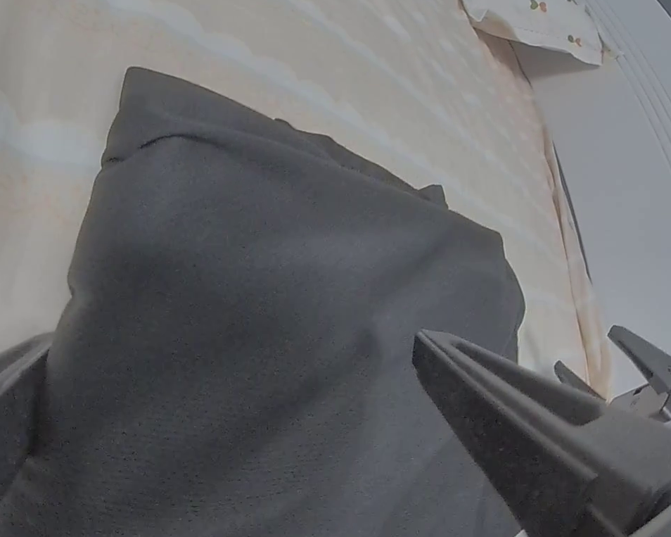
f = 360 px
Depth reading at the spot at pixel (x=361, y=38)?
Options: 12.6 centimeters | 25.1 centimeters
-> 25.1 centimeters
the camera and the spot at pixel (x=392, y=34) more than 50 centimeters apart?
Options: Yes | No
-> No
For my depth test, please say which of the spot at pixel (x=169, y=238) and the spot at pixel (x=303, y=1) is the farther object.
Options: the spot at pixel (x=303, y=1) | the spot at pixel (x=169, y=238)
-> the spot at pixel (x=303, y=1)
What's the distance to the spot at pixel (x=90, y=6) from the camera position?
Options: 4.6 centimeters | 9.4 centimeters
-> 9.4 centimeters
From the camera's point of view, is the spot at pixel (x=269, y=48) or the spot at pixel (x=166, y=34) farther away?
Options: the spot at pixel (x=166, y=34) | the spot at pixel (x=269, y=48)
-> the spot at pixel (x=269, y=48)
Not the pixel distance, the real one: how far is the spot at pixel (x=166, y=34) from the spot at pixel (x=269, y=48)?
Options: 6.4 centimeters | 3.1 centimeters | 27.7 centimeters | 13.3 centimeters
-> 6.4 centimeters
